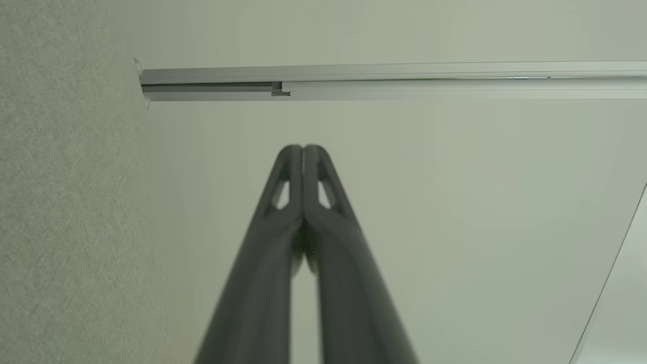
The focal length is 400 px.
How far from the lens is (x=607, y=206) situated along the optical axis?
2.759ft

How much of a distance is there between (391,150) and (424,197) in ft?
0.437

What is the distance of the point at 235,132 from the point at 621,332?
101.9 centimetres

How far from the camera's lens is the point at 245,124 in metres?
0.728

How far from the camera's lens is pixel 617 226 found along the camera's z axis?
0.866 metres

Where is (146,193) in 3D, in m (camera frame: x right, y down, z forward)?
(-0.172, 0.011, 0.385)

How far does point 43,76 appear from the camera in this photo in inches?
8.70

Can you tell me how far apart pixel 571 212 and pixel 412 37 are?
1.691 ft

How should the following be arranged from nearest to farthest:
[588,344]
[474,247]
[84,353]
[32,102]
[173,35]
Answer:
1. [32,102]
2. [84,353]
3. [173,35]
4. [474,247]
5. [588,344]

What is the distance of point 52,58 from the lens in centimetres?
23.0

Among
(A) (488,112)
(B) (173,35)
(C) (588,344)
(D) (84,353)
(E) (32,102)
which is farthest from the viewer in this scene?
(C) (588,344)

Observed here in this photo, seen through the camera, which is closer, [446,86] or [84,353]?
[84,353]

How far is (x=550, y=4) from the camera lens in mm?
623

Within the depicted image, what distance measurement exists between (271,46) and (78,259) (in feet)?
1.585

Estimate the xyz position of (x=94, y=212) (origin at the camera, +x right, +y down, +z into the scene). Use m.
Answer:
(-0.165, 0.022, 0.283)

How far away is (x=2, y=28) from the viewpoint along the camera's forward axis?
0.188m

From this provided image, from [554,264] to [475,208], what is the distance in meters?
0.252

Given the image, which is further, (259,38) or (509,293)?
(509,293)

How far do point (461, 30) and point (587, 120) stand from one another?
1.026ft

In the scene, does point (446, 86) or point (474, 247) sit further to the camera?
point (474, 247)

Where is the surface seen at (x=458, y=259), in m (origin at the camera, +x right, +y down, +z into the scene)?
(0.296, 0.168, 0.912)

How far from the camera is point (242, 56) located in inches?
25.77

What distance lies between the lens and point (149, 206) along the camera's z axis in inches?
15.32
